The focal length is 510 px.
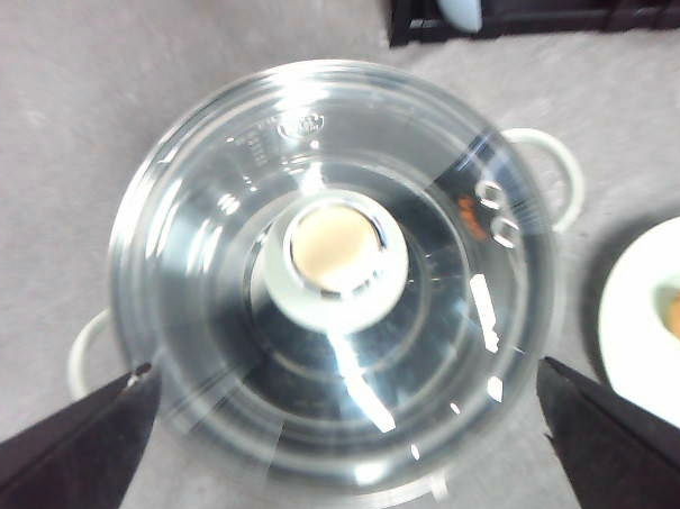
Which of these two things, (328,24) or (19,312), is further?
(328,24)

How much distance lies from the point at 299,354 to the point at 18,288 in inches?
9.25

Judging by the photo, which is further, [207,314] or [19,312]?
[19,312]

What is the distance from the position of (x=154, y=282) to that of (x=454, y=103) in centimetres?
20.0

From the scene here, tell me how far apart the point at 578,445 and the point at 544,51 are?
1.452 feet

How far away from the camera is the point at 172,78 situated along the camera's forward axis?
0.448m

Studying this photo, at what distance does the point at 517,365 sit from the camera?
278 mm

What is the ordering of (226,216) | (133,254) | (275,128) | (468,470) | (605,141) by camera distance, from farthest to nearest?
(605,141)
(468,470)
(226,216)
(275,128)
(133,254)

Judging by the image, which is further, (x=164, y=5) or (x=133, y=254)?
(x=164, y=5)

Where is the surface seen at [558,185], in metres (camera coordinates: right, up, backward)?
(0.186, 0.059, -0.432)

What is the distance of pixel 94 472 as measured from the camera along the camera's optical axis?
0.278 ft

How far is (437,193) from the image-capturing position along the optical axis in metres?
0.362

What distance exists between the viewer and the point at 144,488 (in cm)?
39.0

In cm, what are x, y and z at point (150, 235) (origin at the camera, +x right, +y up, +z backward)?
(-10.7, 1.1, -29.3)

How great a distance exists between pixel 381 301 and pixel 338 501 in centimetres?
10.5

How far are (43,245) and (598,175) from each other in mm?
466

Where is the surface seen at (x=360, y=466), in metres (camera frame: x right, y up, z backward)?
(0.011, -0.110, -0.267)

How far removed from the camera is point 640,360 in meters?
0.404

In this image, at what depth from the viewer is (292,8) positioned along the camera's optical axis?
0.459 metres

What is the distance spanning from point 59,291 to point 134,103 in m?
0.168

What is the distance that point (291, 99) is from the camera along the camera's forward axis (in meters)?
0.301

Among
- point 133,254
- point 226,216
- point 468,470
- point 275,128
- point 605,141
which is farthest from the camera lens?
point 605,141

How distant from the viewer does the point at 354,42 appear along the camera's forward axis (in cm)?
45.4
